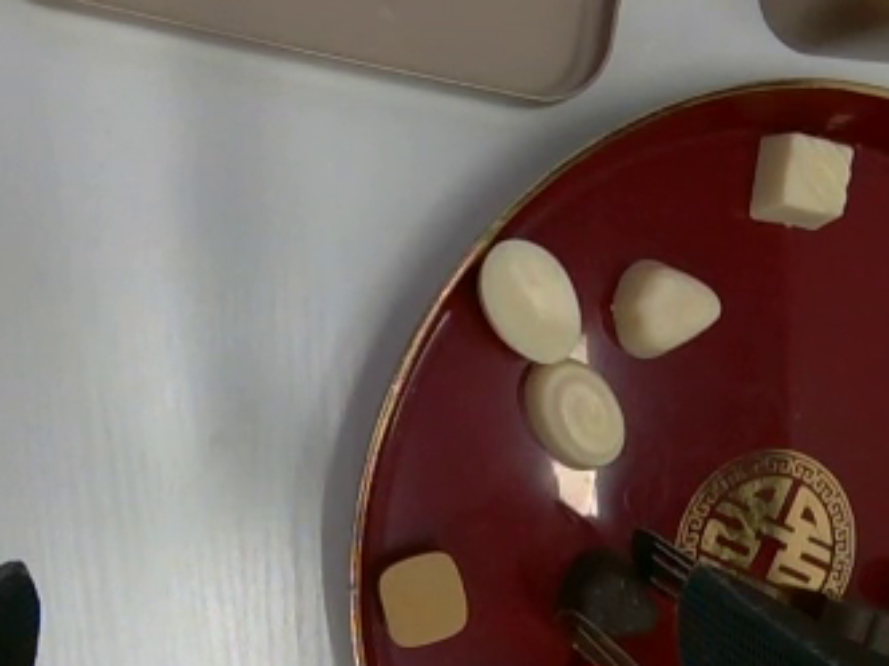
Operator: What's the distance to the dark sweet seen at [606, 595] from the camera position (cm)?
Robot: Maybe 32.8 cm.
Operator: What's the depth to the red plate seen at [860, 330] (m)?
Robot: It's roughly 0.357 m from the lens.
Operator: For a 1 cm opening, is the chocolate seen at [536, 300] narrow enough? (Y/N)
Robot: N
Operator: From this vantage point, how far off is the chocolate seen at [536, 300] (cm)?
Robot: It's about 31.1 cm away.
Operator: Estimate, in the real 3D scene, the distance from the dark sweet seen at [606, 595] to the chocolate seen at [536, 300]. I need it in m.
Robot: Estimated: 0.094 m.
